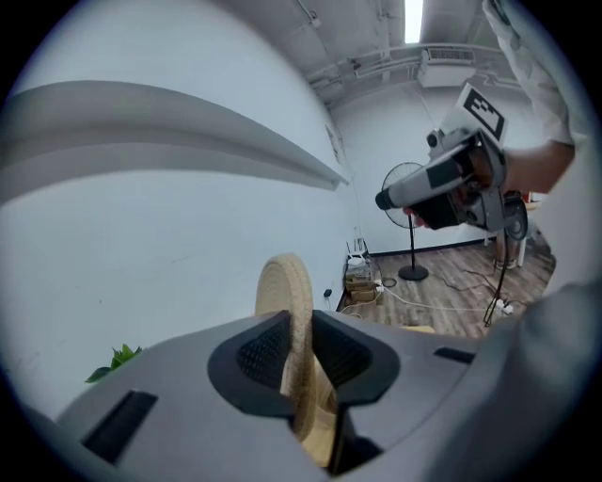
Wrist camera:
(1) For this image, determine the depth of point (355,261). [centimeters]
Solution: Roughly 177.3 centimeters from the viewpoint.
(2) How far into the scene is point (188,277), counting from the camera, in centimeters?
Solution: 35.2 centimeters or so.
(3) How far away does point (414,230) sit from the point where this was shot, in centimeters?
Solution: The camera is 209.7 centimeters from point (414,230).
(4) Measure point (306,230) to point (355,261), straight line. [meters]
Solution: Around 1.054 meters, point to point.
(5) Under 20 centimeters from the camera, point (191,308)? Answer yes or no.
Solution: no
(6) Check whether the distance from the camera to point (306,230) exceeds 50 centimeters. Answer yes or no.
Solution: yes
